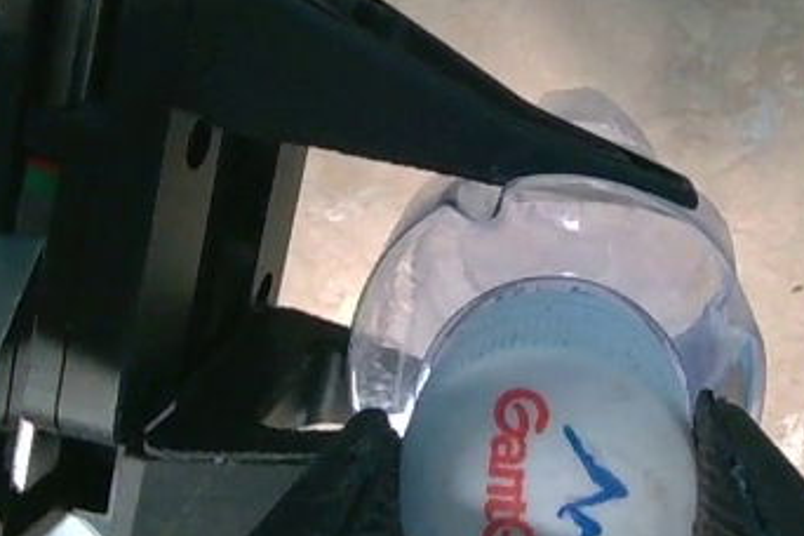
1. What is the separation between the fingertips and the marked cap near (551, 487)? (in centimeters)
0.5cm
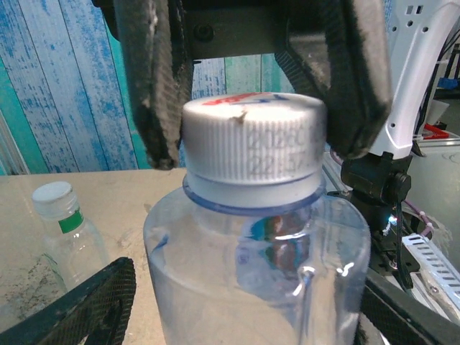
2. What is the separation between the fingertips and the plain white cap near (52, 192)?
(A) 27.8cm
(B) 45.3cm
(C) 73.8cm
(A) 27.8cm
